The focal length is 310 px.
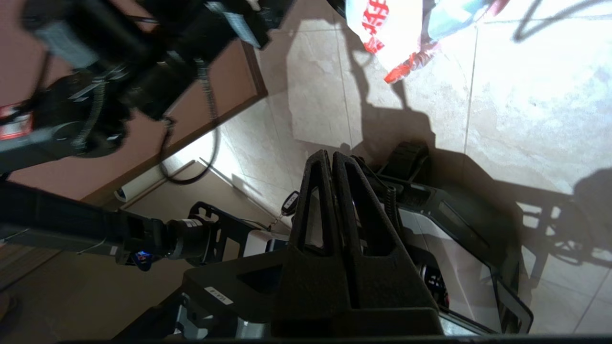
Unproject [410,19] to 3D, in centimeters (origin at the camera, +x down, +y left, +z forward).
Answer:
(-16.0, -10.9, 32.2)

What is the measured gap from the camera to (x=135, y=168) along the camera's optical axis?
740 mm

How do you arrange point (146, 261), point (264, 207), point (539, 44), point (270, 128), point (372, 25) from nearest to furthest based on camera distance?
point (372, 25)
point (539, 44)
point (146, 261)
point (270, 128)
point (264, 207)

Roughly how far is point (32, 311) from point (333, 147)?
118.3cm

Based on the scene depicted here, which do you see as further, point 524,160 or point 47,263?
point 47,263

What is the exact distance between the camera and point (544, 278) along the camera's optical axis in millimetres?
755

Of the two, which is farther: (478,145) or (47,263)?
(47,263)

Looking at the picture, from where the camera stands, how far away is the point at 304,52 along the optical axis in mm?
817

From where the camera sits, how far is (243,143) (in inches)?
50.59

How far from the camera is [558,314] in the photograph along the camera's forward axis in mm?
793

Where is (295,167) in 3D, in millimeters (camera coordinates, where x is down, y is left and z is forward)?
(-20, 44, 1150)

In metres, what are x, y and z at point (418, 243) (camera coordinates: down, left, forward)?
(0.138, -0.214, 0.594)

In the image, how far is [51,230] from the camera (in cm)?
45.4

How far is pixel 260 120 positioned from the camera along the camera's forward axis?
111.8 cm

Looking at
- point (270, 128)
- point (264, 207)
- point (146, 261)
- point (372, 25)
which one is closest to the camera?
point (372, 25)

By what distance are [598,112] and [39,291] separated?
1.67 m

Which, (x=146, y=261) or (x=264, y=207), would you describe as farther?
(x=264, y=207)

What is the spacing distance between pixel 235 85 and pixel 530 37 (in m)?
0.72

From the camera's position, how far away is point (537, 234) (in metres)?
0.70

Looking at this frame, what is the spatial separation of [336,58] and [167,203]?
1090mm

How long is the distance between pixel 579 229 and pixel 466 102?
35.7 centimetres

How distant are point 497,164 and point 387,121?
265mm

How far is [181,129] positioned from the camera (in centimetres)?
81.6
